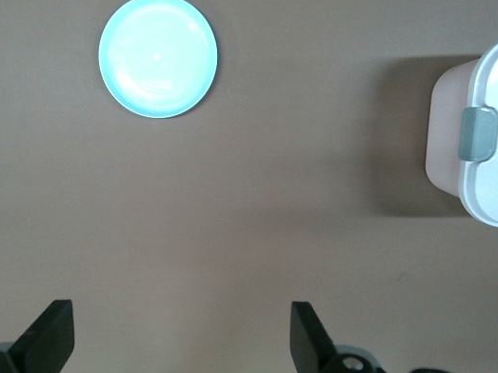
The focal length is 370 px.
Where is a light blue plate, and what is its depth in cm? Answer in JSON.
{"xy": [158, 45], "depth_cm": 57.7}
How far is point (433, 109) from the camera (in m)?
0.559
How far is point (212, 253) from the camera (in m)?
0.641
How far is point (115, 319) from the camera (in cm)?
67.1
